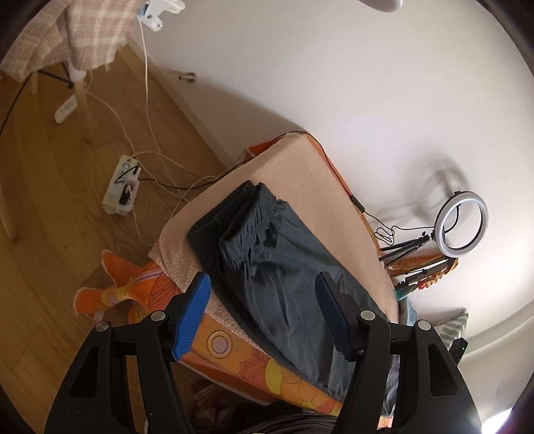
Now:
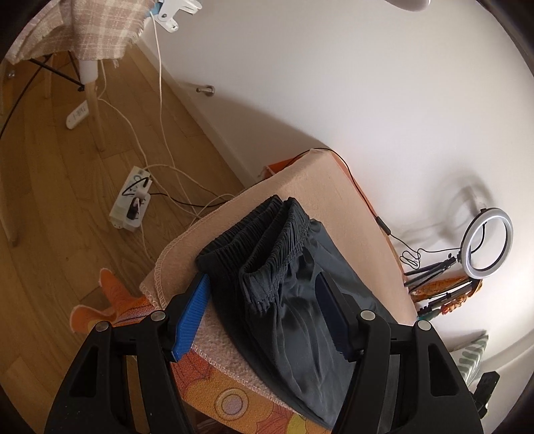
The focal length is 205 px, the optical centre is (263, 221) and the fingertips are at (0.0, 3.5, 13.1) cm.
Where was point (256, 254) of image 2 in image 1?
[231, 228]
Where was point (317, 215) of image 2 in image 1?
[287, 195]
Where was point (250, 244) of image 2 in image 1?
[226, 221]
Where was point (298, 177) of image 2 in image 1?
[271, 162]
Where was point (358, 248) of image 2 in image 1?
[329, 224]
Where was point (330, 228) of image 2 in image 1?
[299, 206]
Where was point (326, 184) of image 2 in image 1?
[299, 167]
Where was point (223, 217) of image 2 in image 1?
[206, 200]
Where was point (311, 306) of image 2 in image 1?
[279, 269]
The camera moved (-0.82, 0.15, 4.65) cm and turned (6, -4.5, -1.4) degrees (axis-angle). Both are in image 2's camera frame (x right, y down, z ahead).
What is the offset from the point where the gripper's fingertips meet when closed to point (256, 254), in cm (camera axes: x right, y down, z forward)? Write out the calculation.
In image 1: (231, 228)
Lens distortion: small
With the camera's turn undone = (231, 228) rotated by (-6, 4.5, 1.4) degrees = (247, 249)
Parallax in x = 247 - 256 = -9 px, too small to triangulate
Depth ≈ 12.9 cm
Right of the camera = (x - centre x) × depth / focal length = (256 - 263) × 12.9 / 205 = -0.4 cm
Down from the camera = (y - centre y) × depth / focal length = (254 - 221) × 12.9 / 205 = 2.1 cm
Offset = (right, down, depth) - fingertips = (-0.4, 2.1, 12.9) - (0.0, 3.5, 13.1) = (-0.4, -1.4, -0.2) cm
Between the fingers? maybe
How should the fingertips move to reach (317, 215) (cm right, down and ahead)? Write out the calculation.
In image 1: (287, 195)
Lens distortion: too large to triangulate
Depth ≈ 26.2 cm
Right of the camera ≈ 7.2 cm
Down from the camera ≈ -0.7 cm
Offset = (right, down, depth) - fingertips = (7.2, -0.7, 26.2) - (0.0, 3.5, 13.1) = (7.2, -4.2, 13.1) cm
Between the fingers? no
